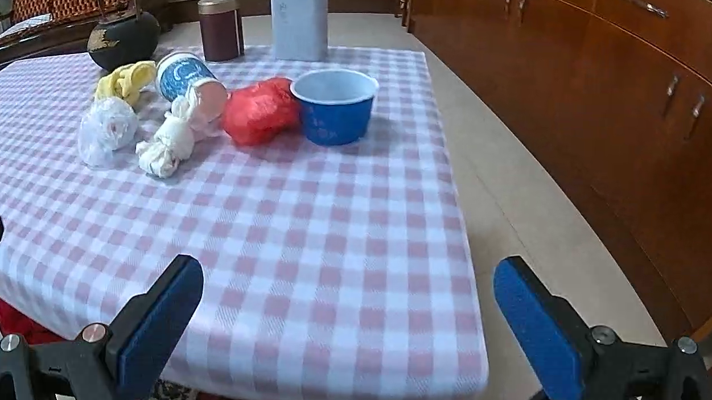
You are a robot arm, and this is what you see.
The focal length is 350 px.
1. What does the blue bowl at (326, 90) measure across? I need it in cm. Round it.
7
